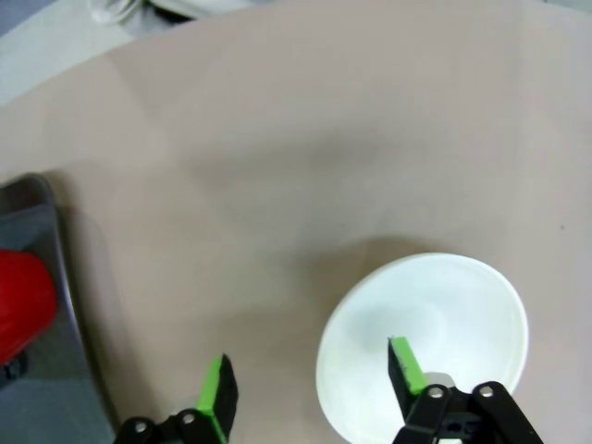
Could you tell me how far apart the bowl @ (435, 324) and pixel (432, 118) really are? approximately 12.9 cm
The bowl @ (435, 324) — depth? approximately 19.4 cm
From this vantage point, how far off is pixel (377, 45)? approximately 18.2 cm
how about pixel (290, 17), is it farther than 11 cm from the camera yes
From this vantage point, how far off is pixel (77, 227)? approximately 18.5 cm
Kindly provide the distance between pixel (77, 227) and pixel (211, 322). approximately 10.6 cm
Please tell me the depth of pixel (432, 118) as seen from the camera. approximately 18.8 cm
